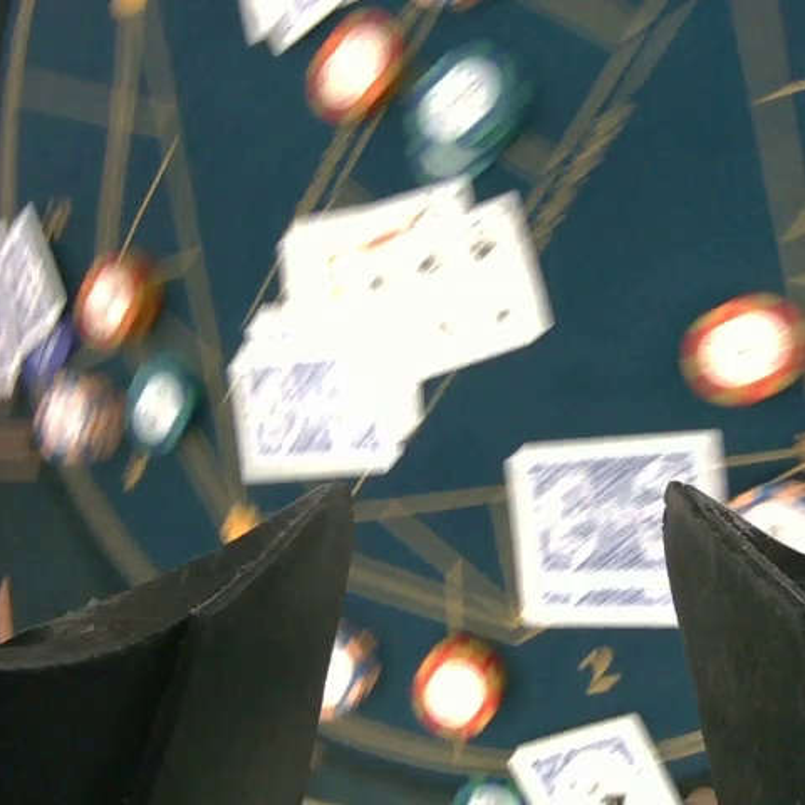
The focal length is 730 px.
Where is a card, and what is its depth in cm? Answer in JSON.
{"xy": [587, 485], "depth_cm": 32.3}
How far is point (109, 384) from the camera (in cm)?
40.5
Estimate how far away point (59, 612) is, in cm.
43.7
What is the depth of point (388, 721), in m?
0.37
